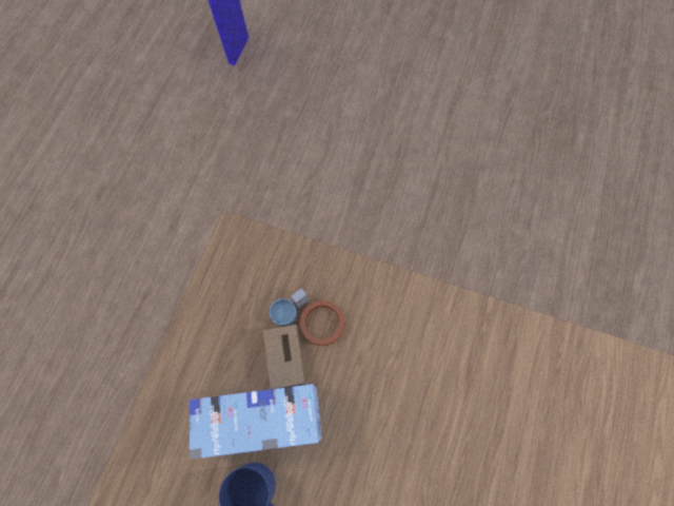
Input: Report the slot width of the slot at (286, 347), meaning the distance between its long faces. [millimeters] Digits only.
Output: 16
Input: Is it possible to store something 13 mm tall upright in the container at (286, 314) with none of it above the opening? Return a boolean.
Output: True
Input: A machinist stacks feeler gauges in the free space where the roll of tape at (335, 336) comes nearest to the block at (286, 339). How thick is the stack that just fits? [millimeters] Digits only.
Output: 8
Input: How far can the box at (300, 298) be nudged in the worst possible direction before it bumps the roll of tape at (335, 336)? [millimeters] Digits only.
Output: 14
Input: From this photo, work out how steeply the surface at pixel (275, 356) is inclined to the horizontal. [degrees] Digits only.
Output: 0
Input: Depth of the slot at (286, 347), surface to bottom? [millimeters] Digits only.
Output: 25
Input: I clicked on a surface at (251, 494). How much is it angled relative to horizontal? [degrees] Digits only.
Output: 0
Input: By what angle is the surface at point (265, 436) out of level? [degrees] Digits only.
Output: 0
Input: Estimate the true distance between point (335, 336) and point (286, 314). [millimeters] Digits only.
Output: 123
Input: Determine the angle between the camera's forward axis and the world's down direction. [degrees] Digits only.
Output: 19
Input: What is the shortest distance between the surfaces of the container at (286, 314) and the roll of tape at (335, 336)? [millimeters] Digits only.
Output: 12
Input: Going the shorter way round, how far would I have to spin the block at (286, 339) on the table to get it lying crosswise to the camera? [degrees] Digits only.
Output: 80
